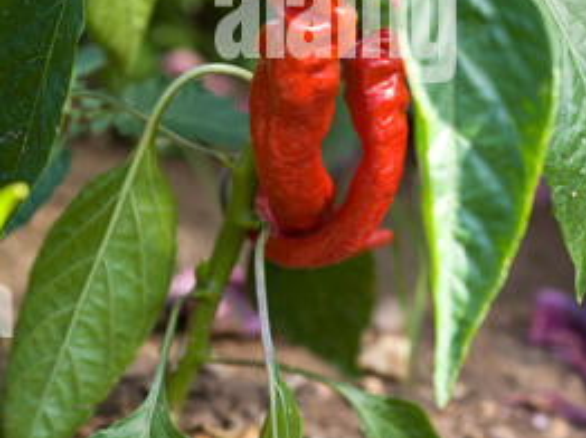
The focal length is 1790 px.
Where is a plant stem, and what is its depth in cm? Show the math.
Position in the image: (215, 280)
Edge pixels: (175, 414), (249, 144)
Size in the image = √((249 − 175)² + (414 − 144)²) = 280 px
Real size ≈ 9.1 cm
Distance = focal length × real size ÷ size in the image = 1790 × 9.1 ÷ 280 = 58.2 cm
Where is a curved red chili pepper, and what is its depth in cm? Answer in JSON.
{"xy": [298, 99], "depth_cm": 51.2}
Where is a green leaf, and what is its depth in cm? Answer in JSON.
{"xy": [473, 126], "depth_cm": 43.6}
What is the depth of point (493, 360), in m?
0.768
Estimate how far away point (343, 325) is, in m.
0.663
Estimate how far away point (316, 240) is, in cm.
56.0
